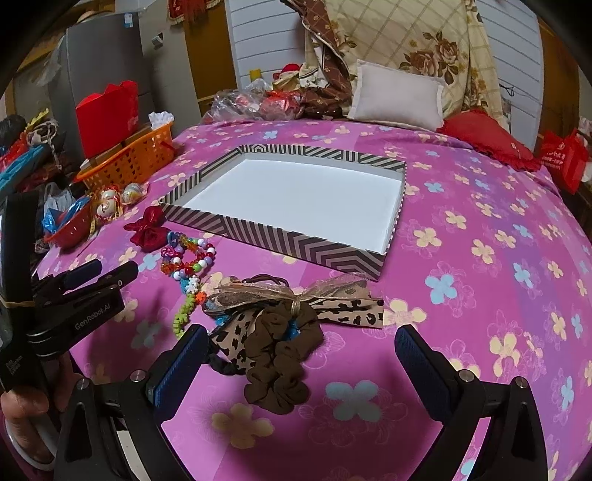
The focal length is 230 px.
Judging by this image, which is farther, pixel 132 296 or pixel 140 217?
pixel 140 217

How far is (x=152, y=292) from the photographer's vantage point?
226 millimetres

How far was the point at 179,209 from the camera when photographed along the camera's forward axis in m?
0.28

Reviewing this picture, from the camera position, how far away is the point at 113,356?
0.552ft

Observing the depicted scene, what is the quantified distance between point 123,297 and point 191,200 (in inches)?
8.00

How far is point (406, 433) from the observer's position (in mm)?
114

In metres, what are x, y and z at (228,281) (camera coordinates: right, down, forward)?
(-0.069, 0.018, 0.219)

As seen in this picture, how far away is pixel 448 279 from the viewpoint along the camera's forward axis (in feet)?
0.66

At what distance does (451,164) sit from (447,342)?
0.44m

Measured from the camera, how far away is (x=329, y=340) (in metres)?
0.17

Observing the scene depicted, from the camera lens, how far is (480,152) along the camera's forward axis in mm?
482

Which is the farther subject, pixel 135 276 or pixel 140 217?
pixel 140 217

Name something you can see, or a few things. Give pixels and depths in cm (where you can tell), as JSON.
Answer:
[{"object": "orange basket", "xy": [130, 159], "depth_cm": 42.1}, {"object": "red basket", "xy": [70, 226]}, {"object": "striped box", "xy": [296, 242], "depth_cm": 21.9}, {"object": "red bow", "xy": [146, 228], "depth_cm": 28.7}, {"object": "brown scrunchie", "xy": [281, 355], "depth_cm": 14.9}, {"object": "leopard ribbon bow", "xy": [326, 307], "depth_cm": 17.0}]

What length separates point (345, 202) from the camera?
0.30 meters

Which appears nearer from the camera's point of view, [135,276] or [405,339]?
[405,339]

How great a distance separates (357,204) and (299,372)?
231 millimetres

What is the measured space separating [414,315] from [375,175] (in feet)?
0.85

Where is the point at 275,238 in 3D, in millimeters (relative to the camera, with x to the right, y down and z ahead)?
(-23, -25, 227)
